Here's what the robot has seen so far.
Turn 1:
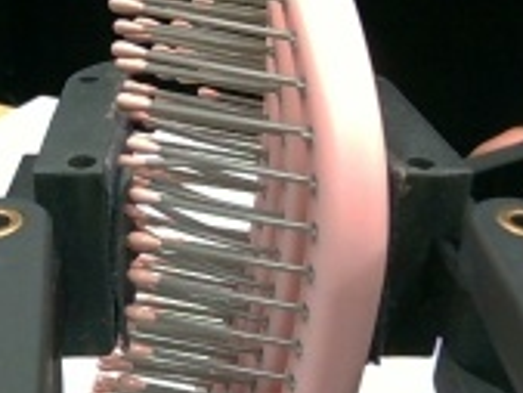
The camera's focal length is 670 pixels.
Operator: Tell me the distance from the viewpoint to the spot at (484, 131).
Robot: Its depth is about 1.185 m.
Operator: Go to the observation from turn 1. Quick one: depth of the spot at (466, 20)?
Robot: Around 1.116 m.
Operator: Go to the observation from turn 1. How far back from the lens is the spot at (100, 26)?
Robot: Around 1.415 m.
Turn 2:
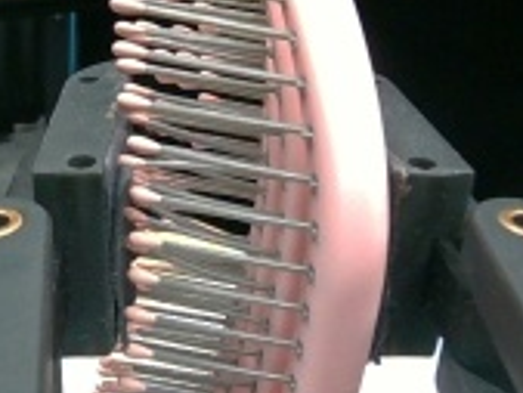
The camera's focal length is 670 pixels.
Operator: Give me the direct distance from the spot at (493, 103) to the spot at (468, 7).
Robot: About 0.162 m, straight-line.
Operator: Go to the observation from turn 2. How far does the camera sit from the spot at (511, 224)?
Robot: Estimated at 0.083 m.
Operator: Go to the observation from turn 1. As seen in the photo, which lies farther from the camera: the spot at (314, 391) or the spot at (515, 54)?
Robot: I think the spot at (515, 54).
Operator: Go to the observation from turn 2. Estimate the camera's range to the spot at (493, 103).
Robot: Roughly 1.149 m.
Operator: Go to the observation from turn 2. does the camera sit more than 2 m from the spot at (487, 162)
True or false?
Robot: False.
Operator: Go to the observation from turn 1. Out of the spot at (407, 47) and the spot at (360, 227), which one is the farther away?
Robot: The spot at (407, 47) is further.
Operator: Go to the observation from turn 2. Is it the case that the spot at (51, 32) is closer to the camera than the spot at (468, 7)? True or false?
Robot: False.
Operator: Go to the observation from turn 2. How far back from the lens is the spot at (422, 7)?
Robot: That's 1.164 m.
